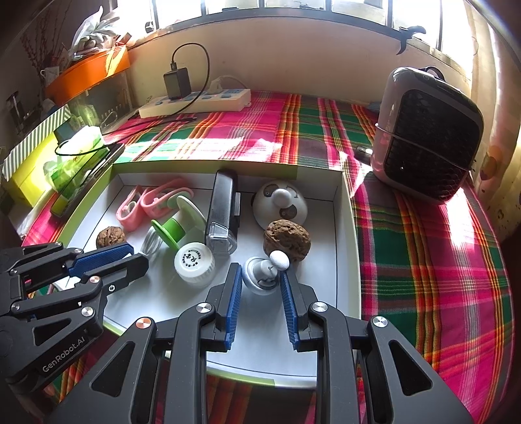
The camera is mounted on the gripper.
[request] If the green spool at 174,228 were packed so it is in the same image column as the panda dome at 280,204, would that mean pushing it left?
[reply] No
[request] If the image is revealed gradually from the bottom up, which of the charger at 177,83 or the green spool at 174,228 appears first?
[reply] The green spool
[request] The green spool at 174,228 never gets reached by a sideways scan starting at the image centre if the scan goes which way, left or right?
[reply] Right
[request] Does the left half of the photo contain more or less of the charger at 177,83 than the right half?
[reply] More
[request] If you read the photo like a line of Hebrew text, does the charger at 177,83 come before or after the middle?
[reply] After
